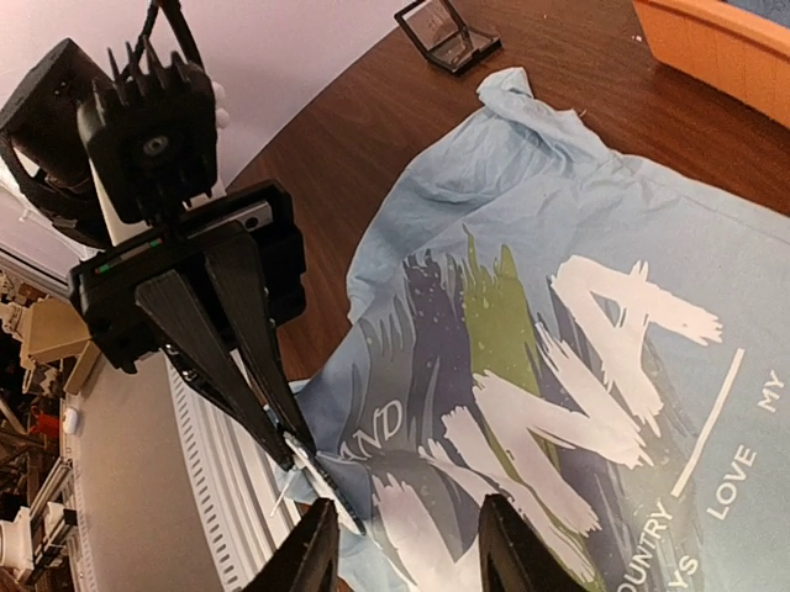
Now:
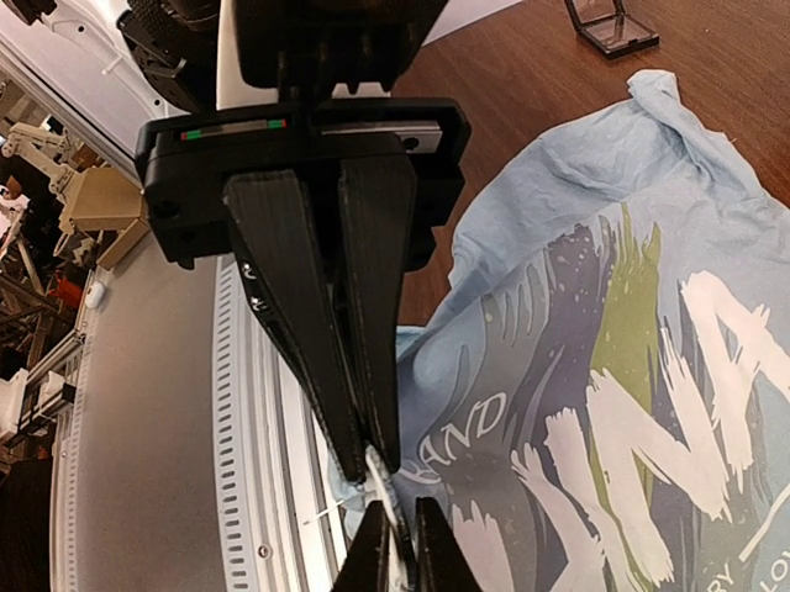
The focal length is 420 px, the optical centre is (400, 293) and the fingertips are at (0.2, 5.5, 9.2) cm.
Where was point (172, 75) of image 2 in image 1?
[72, 225]
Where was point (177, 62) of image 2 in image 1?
[71, 219]
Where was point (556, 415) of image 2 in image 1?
[450, 413]
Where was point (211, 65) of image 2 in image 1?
[100, 216]
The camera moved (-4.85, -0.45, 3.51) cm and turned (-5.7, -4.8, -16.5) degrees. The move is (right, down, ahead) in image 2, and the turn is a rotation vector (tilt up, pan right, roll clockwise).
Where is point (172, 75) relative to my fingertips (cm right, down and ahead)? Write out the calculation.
In image 1: (72, 225)
Lens distortion: significant, but it mostly cancels in the depth
Without the rotation = (72, 225) rotated by (5.7, 4.8, 16.5) degrees = (153, 103)
Parallax in y = 103 - 75 = 28 px
Pixels from centre = 103 - 293 = -190 px
Depth = (focal length × move down - pixels from centre × move ahead) / parallax = (420 × (-0.45) - (-190) × 3.51) / 28 = (-189 - (-666.9)) / 28 = 477.9 / 28 = 17.1 cm
Right of the camera ≈ -11.6 cm
Down from the camera ≈ -11.0 cm
Offset = (right, down, depth) - fingertips = (-11.6, -11.0, 17.1) - (0.2, 5.5, 9.2) = (-11.8, -16.5, 7.9) cm
Between the fingers? no
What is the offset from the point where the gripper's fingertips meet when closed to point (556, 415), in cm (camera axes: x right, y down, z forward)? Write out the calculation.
In image 1: (450, 413)
Lens distortion: too large to triangulate
Depth by eye ≈ 22.7 cm
Right of the camera ≈ 9.1 cm
Down from the camera ≈ 7.1 cm
Offset = (right, down, depth) - fingertips = (9.1, 7.1, 22.7) - (0.2, 5.5, 9.2) = (8.9, 1.6, 13.5) cm
Between the fingers? no
